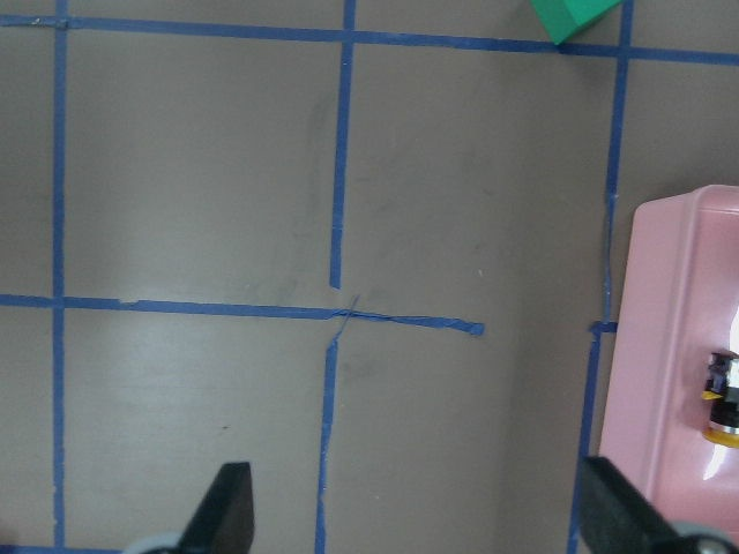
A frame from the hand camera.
Has point (57, 62) got more than 300 millimeters of space between it and the camera?
yes

Guess how far point (524, 412) is from the lens. Measure in mm. Reply in plain English.
About 484 millimeters.

How far does the camera sit from point (478, 274), in mm? Reply in plain English.
I'd estimate 470 millimeters.

